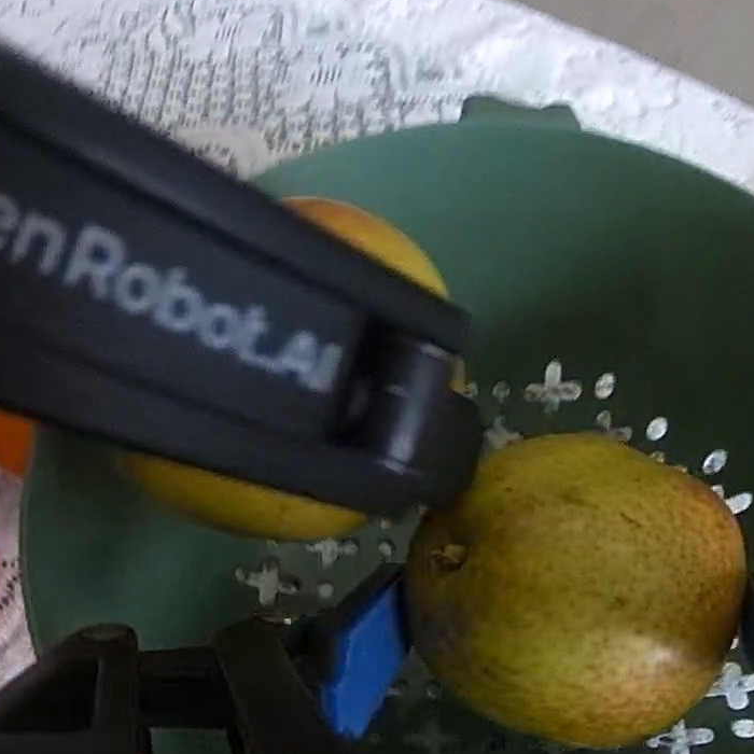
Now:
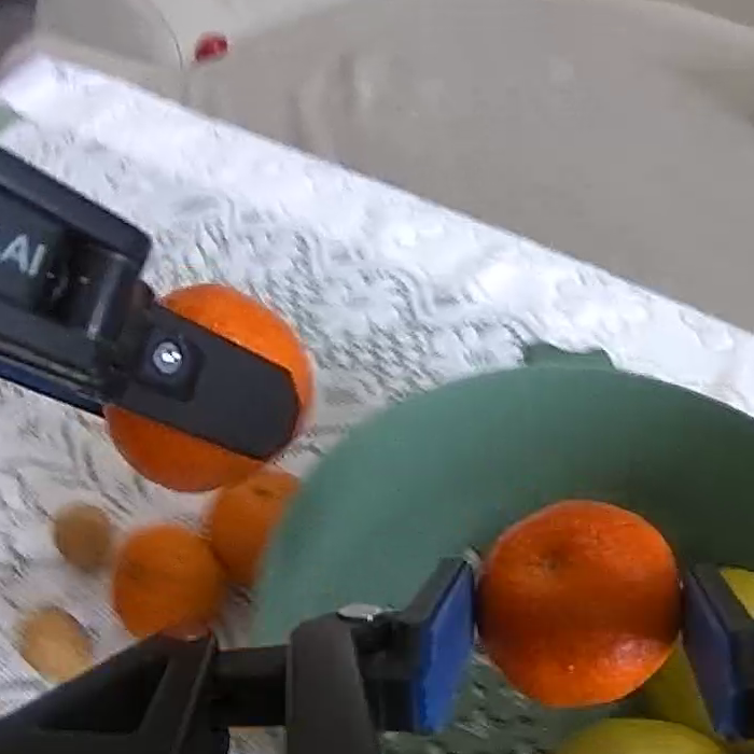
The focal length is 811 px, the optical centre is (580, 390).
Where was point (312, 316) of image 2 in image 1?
[273, 93]
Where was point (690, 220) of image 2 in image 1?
[739, 5]
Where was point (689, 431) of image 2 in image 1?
[684, 218]
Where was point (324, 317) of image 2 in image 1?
[286, 93]
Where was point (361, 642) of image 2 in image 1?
on the gripper
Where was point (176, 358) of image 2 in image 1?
moved
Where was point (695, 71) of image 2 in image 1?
out of view
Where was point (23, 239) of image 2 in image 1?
on the gripper
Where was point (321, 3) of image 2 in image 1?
out of view
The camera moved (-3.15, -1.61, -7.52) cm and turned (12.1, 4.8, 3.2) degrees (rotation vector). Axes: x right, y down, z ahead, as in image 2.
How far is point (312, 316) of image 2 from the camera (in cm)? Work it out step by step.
In image 1: (273, 93)
Lens distortion: too large to triangulate
Estimated depth ≈ 41.6 cm
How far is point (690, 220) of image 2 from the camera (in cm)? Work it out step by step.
In image 1: (739, 5)
Lens distortion: too large to triangulate
Estimated depth ≈ 55.3 cm
